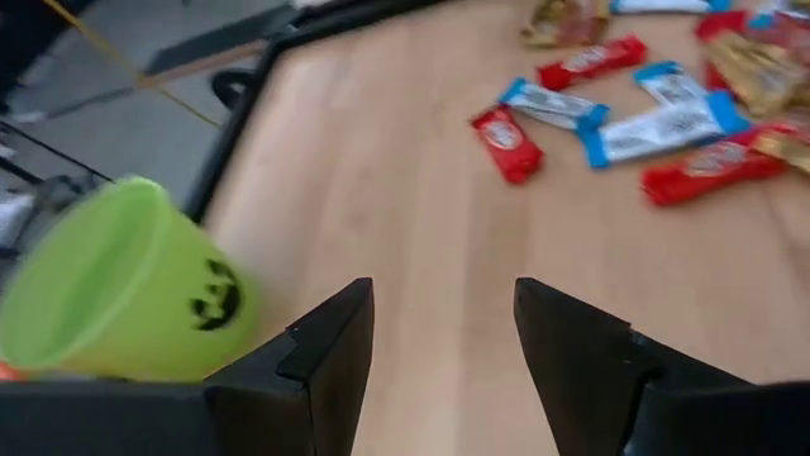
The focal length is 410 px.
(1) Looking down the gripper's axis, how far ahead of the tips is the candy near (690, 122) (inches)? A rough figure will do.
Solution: 8 inches.
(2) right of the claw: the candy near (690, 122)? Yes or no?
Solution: Yes.
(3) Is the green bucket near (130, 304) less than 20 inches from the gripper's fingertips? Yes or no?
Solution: Yes.
